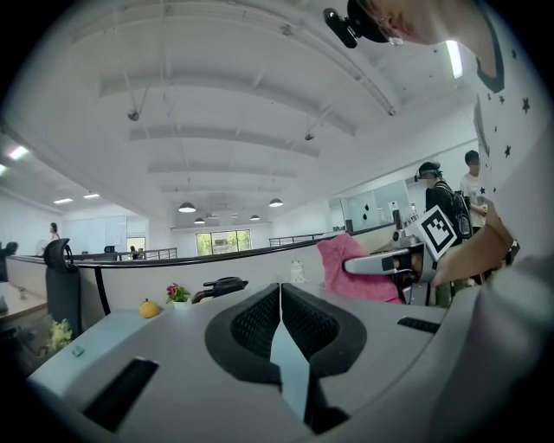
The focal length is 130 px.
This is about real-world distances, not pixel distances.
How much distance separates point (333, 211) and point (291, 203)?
1892 mm

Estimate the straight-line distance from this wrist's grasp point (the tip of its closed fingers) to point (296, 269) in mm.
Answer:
656

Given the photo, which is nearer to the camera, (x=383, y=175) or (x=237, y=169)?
(x=383, y=175)

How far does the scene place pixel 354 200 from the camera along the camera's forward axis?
484.0cm

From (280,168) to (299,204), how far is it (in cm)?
169.4

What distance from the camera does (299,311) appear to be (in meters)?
0.079

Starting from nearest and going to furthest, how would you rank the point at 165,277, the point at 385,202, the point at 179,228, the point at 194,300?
the point at 194,300 → the point at 165,277 → the point at 385,202 → the point at 179,228

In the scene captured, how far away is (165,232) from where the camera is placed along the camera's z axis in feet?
15.670

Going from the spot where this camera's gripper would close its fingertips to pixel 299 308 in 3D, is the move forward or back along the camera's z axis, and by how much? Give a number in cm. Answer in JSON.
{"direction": "back", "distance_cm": 3.0}

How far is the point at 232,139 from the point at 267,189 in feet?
10.387

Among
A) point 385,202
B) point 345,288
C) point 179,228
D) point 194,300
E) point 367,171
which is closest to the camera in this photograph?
point 345,288

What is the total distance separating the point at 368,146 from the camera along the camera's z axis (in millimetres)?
2775

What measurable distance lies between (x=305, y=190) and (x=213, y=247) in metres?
4.667

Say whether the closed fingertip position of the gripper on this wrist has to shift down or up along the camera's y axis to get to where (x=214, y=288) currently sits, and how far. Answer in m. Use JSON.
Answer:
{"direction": "down", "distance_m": 0.150}

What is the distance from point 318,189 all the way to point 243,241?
3.956 m

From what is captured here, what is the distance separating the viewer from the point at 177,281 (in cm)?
54.6

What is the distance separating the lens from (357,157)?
10.244 feet

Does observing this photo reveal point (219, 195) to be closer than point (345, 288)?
No

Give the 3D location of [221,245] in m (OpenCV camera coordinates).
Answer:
(-2.513, 1.162, 5.567)

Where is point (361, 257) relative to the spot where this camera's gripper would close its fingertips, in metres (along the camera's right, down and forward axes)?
(0.125, 0.006, 0.071)

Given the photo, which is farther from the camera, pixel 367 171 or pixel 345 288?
pixel 367 171

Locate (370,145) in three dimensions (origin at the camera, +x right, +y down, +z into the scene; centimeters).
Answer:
(245.3, -193.3, 270.3)

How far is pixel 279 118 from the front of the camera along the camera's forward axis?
2604mm

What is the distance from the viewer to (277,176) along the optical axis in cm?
491.2

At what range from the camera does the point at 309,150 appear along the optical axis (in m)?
3.915

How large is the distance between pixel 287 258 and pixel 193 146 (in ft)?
12.613

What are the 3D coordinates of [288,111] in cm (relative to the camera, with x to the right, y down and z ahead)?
(25.9, -238.5, 237.2)
